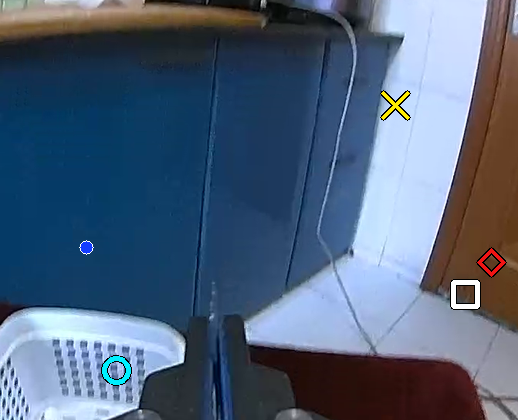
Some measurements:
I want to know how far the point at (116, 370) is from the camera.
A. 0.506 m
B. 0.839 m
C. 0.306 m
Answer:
C. 0.306 m
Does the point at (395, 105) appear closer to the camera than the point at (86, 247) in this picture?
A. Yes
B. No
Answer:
B. No
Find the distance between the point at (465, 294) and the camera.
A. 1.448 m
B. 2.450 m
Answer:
A. 1.448 m
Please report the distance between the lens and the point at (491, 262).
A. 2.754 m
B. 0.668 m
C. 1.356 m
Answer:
C. 1.356 m
